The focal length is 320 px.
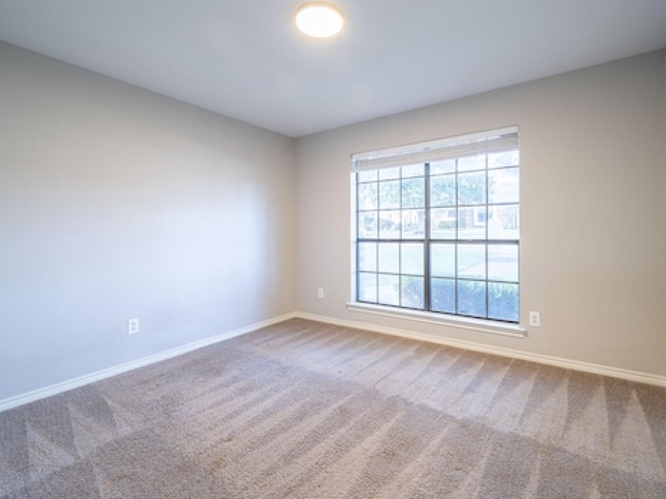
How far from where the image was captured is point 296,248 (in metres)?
4.46

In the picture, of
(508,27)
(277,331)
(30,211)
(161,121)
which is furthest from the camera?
(277,331)

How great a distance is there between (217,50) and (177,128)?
1.13m

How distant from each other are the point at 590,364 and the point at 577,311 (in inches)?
16.4

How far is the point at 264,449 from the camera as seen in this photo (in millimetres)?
1833

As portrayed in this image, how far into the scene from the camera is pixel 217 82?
9.11 feet

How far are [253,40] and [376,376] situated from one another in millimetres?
2622

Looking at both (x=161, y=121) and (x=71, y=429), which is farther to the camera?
(x=161, y=121)

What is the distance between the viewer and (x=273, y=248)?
13.7 ft

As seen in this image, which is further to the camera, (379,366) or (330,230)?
(330,230)

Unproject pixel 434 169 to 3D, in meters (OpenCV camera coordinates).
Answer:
(1.11, -0.87, 3.38)

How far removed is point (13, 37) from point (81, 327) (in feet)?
6.78

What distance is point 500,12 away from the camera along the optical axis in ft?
5.85

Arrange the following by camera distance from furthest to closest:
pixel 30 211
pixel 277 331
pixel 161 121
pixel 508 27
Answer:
pixel 277 331 → pixel 161 121 → pixel 30 211 → pixel 508 27

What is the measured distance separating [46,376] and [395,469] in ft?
8.26

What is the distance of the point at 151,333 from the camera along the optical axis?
307 centimetres

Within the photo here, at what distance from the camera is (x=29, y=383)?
8.04 ft

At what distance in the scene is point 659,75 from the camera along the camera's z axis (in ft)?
6.95

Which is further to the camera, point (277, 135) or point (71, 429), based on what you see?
point (277, 135)

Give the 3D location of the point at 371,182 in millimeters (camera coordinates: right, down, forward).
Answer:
(488, -831, 3888)

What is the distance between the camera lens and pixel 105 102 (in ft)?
8.90

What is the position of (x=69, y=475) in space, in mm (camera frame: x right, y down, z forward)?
(-1250, 1074, 1713)

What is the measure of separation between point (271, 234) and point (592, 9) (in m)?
3.54
